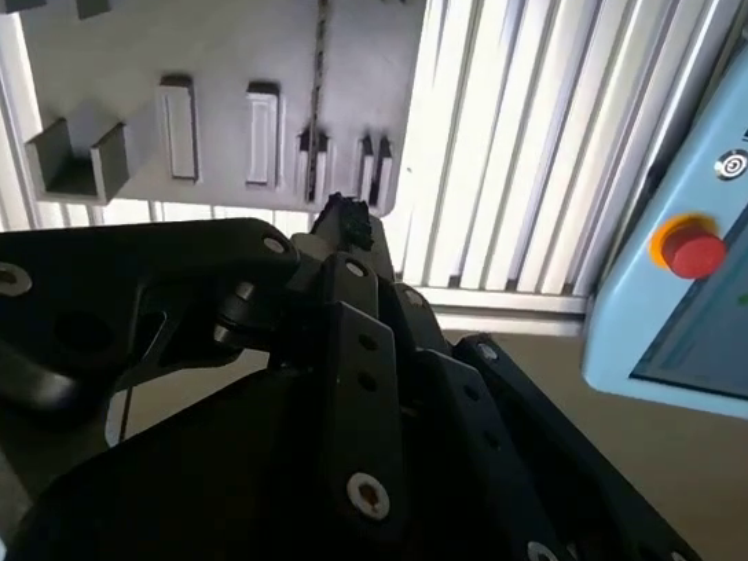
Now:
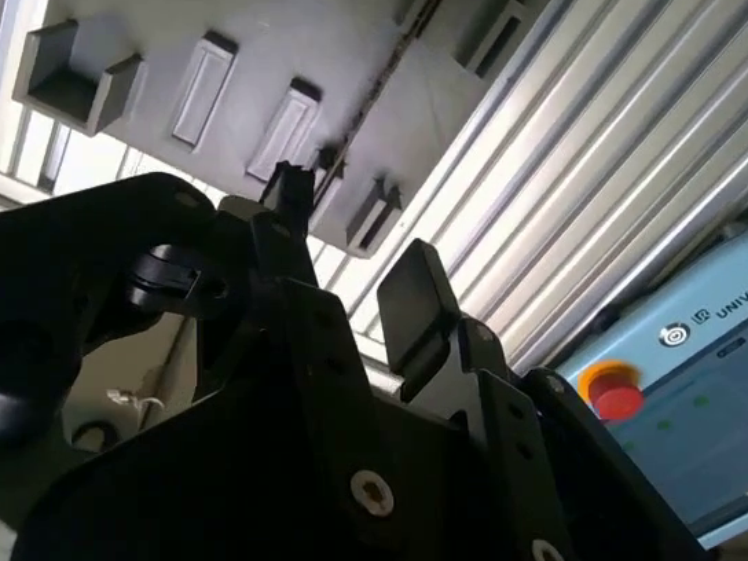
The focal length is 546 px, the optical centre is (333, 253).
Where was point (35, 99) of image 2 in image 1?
[55, 193]
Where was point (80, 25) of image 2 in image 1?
[67, 120]
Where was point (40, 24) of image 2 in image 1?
[41, 133]
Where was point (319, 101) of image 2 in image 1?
[278, 93]
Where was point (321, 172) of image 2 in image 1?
[305, 155]
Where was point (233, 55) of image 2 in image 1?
[189, 87]
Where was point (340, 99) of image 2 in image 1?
[296, 83]
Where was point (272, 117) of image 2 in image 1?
[247, 125]
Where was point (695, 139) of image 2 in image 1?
out of view
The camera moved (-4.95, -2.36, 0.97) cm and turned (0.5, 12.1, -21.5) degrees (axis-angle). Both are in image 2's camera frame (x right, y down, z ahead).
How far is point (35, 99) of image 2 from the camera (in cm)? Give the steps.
Same point in image 1: (55, 193)
Lens distortion: small
Without the rotation = (55, 193) rotated by (-0.5, -12.1, 21.5) degrees = (-57, 55)
Disparity in x = -57 - 35 = -92 px
Pixels from centre = -57 - 333 = -390 px
Depth = (focal length × move right - pixels from centre × move ahead) / disparity = (546 × (-4.95) - (-390) × 0.97) / (-92) = (-2702.7 - (-378.3)) / (-92) = -2324.4 / (-92) = 25.3 cm
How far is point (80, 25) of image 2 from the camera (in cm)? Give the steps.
Same point in image 1: (67, 120)
Lens distortion: small
Without the rotation = (67, 120) rotated by (-0.5, -12.1, 21.5) degrees = (-11, -14)
Disparity in x = -11 - 80 = -91 px
Pixels from centre = -11 - 333 = -344 px
Depth = (focal length × move right - pixels from centre × move ahead) / disparity = (546 × (-4.95) - (-344) × 0.97) / (-91) = (-2702.7 - (-333.68)) / (-91) = -2369.02 / (-91) = 26.0 cm
